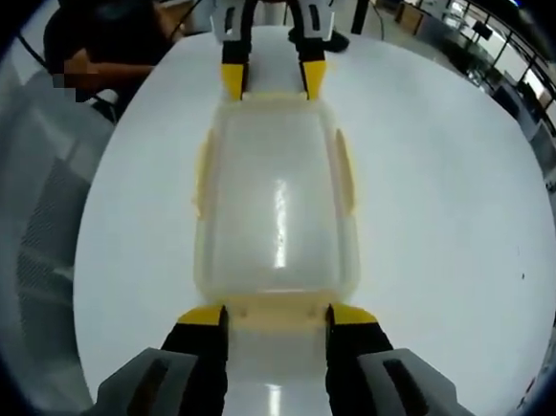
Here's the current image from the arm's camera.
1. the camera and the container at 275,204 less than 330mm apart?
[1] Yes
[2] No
1
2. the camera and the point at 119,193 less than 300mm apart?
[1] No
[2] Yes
2
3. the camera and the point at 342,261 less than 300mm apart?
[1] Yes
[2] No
1
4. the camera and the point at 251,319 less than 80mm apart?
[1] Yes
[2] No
2
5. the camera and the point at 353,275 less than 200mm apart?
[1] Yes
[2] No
1
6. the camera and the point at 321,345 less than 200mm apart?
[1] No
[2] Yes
2
